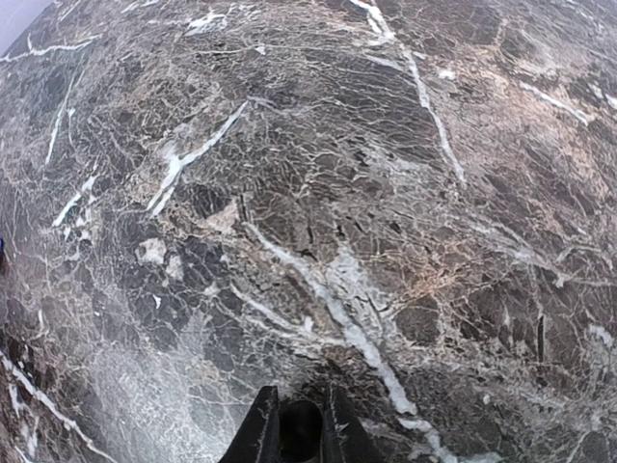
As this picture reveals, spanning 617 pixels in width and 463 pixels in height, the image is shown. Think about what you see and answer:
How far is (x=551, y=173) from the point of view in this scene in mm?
113

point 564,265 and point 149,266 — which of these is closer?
point 564,265

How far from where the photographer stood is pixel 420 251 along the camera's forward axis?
0.11 metres

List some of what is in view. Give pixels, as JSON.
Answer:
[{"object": "small black round bud", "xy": [301, 425]}]

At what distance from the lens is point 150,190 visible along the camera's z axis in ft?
0.48

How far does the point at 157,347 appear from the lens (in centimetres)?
11.9

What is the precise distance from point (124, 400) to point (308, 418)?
3.51 inches

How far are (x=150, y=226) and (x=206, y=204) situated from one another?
2.9 centimetres

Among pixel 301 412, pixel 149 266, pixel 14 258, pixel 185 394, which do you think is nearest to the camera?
pixel 301 412

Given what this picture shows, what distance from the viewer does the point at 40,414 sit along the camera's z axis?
0.12m

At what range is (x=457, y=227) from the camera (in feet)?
0.38

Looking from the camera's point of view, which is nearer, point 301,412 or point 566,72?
point 301,412

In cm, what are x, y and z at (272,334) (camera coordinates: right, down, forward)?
(-1.0, 3.6, 11.4)

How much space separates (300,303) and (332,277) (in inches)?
0.58

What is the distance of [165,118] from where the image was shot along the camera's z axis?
160 millimetres

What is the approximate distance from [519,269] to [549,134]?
0.231 feet

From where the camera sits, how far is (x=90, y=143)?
16.8 cm

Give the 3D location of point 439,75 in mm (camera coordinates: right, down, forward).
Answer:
(68, -76, 139)
